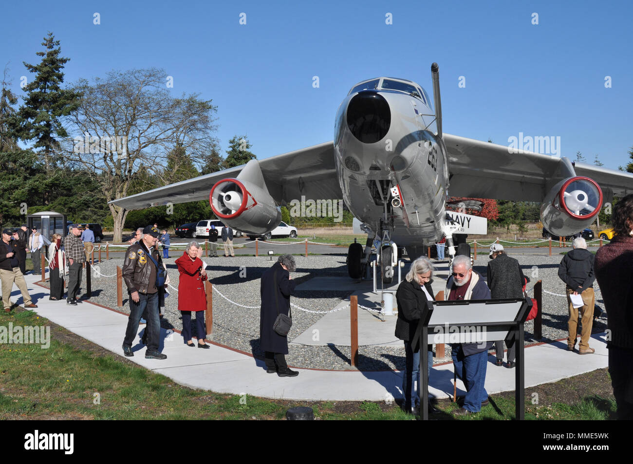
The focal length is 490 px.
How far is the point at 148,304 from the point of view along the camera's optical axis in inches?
290

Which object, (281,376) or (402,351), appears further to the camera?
(402,351)

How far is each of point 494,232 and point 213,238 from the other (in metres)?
28.5

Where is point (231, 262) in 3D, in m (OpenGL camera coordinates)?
(-4.25, -1.50, -24.39)

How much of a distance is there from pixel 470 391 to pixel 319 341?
3.88m

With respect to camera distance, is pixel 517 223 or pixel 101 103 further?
pixel 517 223

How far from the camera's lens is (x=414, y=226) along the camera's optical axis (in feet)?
38.6

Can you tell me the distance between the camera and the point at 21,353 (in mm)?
7789

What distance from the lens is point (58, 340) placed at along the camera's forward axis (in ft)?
28.8

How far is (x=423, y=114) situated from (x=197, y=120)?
33082 mm

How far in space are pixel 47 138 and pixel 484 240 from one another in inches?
1469

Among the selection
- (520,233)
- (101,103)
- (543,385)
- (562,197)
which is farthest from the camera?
(520,233)

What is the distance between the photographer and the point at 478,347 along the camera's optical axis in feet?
16.4

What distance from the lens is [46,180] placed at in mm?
35812

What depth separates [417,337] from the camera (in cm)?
472

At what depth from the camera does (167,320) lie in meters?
10.8

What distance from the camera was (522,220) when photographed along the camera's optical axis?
5072 cm

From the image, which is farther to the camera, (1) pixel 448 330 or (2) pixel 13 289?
(2) pixel 13 289

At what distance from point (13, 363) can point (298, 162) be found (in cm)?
812

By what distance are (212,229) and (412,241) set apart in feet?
97.2

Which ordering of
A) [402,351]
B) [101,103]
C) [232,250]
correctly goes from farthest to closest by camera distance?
1. [101,103]
2. [232,250]
3. [402,351]

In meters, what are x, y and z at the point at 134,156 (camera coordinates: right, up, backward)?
(-13.94, 5.82, -37.59)

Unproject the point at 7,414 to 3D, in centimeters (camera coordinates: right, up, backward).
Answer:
(-326, -193, -518)
